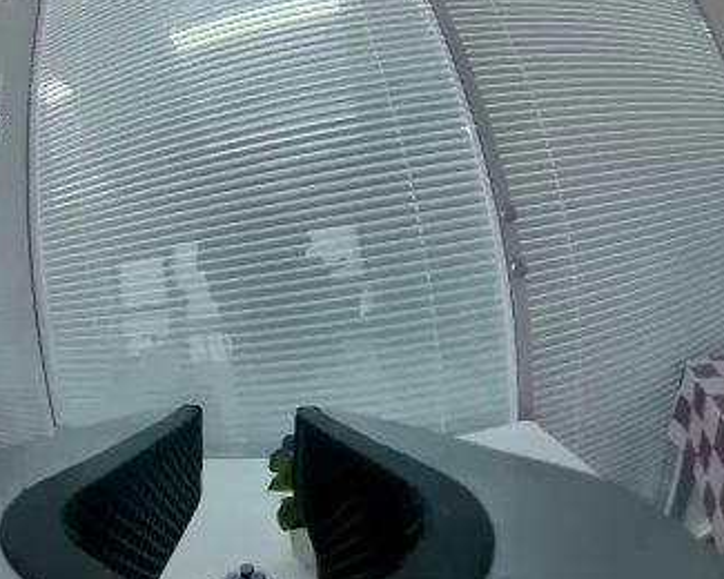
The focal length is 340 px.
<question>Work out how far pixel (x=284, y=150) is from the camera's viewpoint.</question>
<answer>It's about 62.5 cm away.</answer>
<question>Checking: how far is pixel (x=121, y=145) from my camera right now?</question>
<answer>Maybe 57.3 cm.</answer>
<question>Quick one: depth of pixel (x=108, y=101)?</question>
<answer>The depth is 55.6 cm.</answer>
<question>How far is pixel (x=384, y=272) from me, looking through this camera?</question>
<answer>About 67.1 cm.</answer>
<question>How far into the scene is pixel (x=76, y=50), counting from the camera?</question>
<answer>Roughly 52.2 cm.</answer>
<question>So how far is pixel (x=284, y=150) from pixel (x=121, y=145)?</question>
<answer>Around 38.3 cm, point to point.</answer>
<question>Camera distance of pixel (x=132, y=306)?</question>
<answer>I'd say 60.8 cm.</answer>
